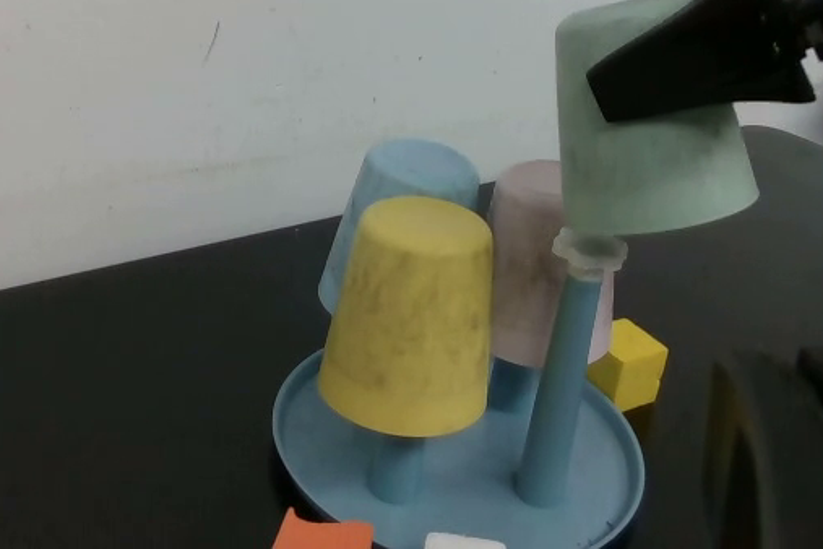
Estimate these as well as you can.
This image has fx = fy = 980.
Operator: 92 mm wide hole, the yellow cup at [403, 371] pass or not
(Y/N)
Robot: Y.
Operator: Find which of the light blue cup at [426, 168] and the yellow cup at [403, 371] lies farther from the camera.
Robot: light blue cup
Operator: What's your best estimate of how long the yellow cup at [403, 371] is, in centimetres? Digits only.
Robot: 9.3
